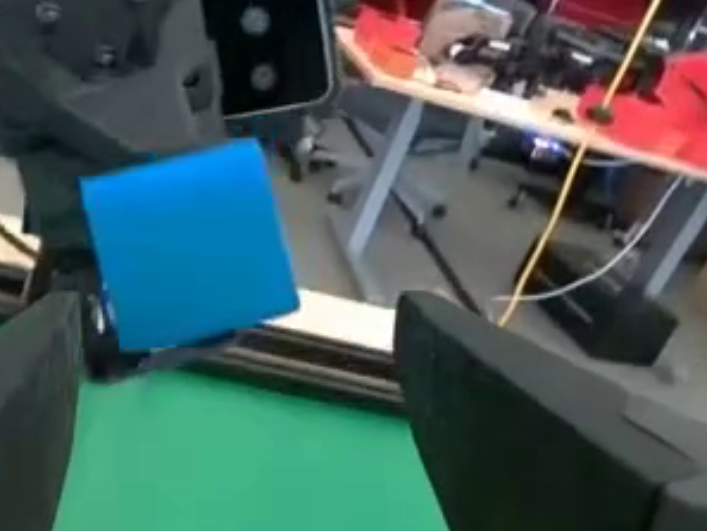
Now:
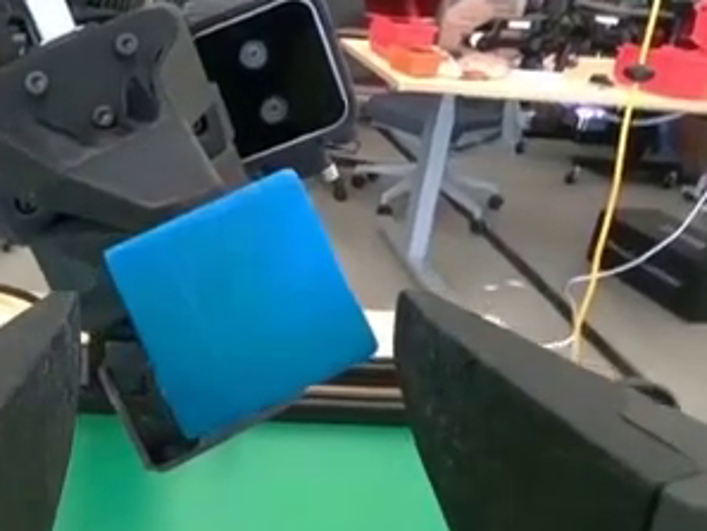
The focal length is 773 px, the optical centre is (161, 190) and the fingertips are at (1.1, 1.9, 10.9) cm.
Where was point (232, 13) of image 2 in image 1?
out of view
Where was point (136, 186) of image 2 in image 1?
[122, 127]
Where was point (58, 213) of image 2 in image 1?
[46, 138]
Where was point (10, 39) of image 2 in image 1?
out of view
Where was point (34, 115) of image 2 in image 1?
[40, 43]
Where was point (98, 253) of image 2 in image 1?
[76, 181]
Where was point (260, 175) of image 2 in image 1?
[235, 137]
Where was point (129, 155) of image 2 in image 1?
[121, 97]
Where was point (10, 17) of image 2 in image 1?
out of view
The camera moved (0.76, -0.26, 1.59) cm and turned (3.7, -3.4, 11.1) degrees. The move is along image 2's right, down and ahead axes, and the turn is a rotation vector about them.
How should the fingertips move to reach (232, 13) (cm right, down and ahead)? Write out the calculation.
Match in image 1: out of view, so can't triangulate
Estimated depth ≈ 23.0 cm
Right of the camera = (x − centre x) × depth ÷ focal length = (232 − 161) × 23.0 ÷ 773 = 2.1 cm
Down from the camera = (y − centre y) × depth ÷ focal length = (13 − 190) × 23.0 ÷ 773 = -5.3 cm
From the fingertips = (right, down, depth) − fingertips = (2.1, -5.3, 23.0) − (1.1, 1.9, 10.9) = (1.0, -7.2, 12.1) cm
Between the fingers? no
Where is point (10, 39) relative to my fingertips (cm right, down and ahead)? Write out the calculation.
Match in image 1: out of view, so can't triangulate
Estimated depth ≈ 19.7 cm
Right of the camera = (x − centre x) × depth ÷ focal length = (10 − 161) × 19.7 ÷ 773 = -3.8 cm
Down from the camera = (y − centre y) × depth ÷ focal length = (39 − 190) × 19.7 ÷ 773 = -3.8 cm
From the fingertips = (right, down, depth) − fingertips = (-3.8, -3.8, 19.7) − (1.1, 1.9, 10.9) = (-4.9, -5.7, 8.8) cm
Between the fingers? no
